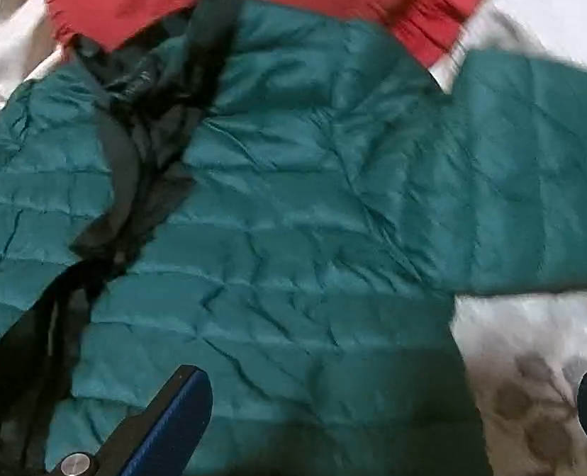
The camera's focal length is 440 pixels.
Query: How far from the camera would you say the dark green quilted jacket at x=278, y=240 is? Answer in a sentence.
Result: The distance from the camera to the dark green quilted jacket at x=278, y=240 is 28.5 centimetres.
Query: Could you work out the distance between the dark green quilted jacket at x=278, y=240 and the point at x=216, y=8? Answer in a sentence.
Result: Measured point to point, the dark green quilted jacket at x=278, y=240 and the point at x=216, y=8 are 18.3 centimetres apart.
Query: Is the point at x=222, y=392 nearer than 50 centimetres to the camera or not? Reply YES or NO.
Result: YES.
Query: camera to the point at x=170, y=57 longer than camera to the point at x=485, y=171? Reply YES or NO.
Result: YES.
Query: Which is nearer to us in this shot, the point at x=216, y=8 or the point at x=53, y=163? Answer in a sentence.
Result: Of the point at x=53, y=163 and the point at x=216, y=8, the one nearer the lens is the point at x=216, y=8.
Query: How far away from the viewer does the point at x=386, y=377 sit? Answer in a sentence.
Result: The picture puts the point at x=386, y=377 at a depth of 19.3 centimetres.
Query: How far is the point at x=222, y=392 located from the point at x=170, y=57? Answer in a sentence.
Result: Measured in 3D, the distance from the point at x=222, y=392 to the point at x=170, y=57 is 26.4 centimetres.
